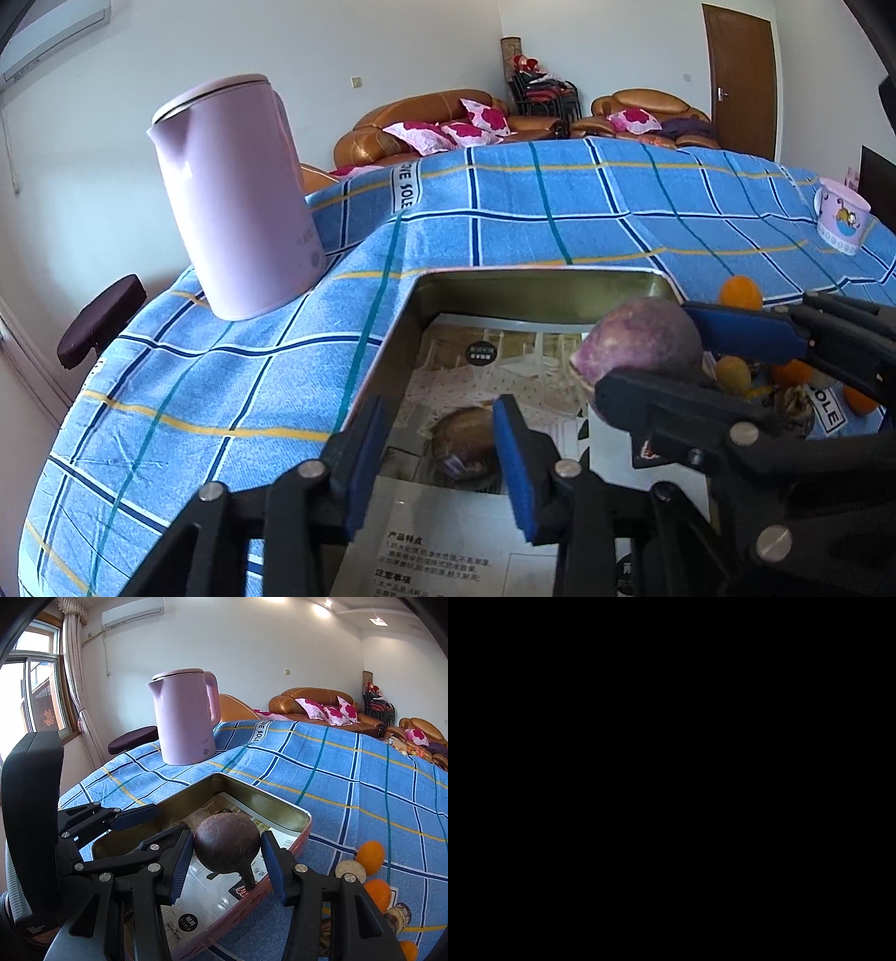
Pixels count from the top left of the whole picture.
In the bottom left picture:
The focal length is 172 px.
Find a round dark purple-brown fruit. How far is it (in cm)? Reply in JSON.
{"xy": [227, 846], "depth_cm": 10.4}
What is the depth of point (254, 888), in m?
0.106
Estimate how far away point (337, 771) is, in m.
0.277
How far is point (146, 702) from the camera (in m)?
1.789
